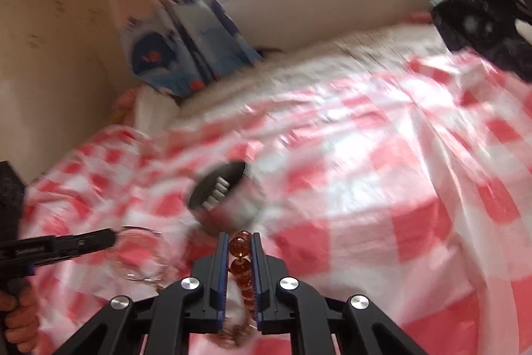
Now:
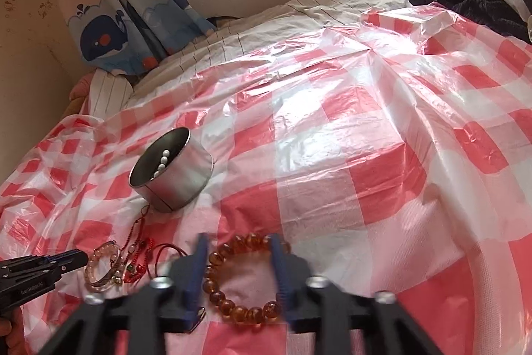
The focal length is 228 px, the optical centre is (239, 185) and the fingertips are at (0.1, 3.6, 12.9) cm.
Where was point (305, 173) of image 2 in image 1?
[353, 216]
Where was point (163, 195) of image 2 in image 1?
[220, 222]
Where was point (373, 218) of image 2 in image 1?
[407, 257]
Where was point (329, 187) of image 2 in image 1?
[373, 229]
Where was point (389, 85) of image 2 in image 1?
[428, 140]
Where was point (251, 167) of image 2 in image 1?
[305, 206]
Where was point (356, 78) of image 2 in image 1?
[399, 130]
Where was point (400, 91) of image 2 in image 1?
[437, 148]
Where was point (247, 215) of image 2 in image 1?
[302, 247]
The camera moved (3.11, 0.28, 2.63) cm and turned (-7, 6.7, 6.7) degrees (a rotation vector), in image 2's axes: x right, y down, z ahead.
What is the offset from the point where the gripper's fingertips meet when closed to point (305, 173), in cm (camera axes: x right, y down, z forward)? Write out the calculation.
Match in image 1: (353, 216)
Lens distortion: too large to triangulate
Depth ≈ 17.5 cm
Right of the camera = (x - centre x) · depth / focal length = (305 - 239) · 17.5 / 228 = 5.1 cm
Down from the camera = (y - centre y) · depth / focal length = (173 - 185) · 17.5 / 228 = -0.9 cm
Offset = (right, down, depth) - fingertips = (5.1, -0.9, 17.5) - (0.1, 3.6, 12.9) = (5.0, -4.5, 4.6) cm
Between the fingers? no
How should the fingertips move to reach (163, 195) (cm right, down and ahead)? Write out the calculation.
Match in image 1: (220, 222)
Lens distortion: small
With the camera's turn undone = (220, 222) rotated by (7, -6.7, -6.7) degrees = (196, 198)
Disparity in x = 196 - 163 = 33 px
Pixels from centre = 196 - 239 = -43 px
Depth = (focal length · move right - pixels from centre · move ahead) / disparity = (228 · 3.11 - (-43) · 2.63) / 33 = (709.08 - (-113.09)) / 33 = 822.17 / 33 = 24.9 cm
Right of the camera ≈ -8.6 cm
Down from the camera ≈ 1.2 cm
Offset = (right, down, depth) - fingertips = (-8.6, 1.2, 24.9) - (0.1, 3.6, 12.9) = (-8.7, -2.4, 12.0) cm
Between the fingers? no
